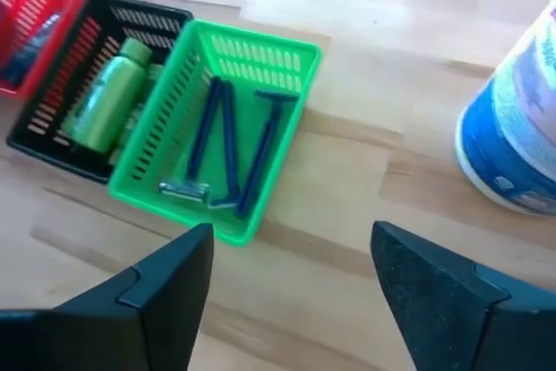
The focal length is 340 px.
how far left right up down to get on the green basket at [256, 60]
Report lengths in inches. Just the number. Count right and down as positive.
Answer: -0.8, -2.2
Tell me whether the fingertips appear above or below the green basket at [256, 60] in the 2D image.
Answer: below
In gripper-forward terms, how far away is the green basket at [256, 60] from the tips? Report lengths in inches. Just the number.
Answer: 7.9
